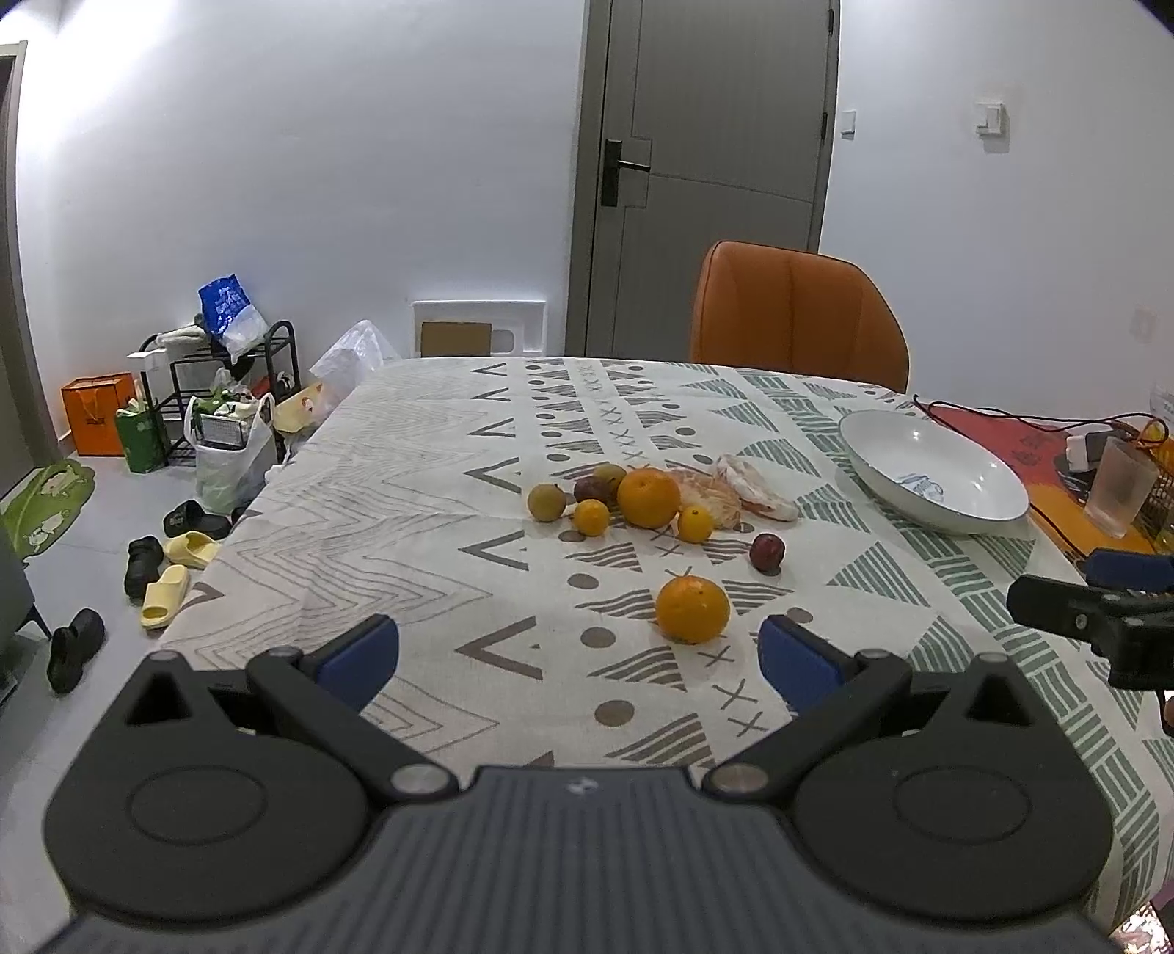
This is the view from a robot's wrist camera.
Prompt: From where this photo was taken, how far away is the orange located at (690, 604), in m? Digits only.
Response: 0.271

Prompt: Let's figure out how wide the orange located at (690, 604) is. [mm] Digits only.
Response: 39

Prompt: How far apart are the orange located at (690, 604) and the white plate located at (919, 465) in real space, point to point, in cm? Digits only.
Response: 37.1

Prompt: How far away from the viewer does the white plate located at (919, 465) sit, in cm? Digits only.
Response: 48.5

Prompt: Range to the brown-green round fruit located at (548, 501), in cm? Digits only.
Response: 36.8

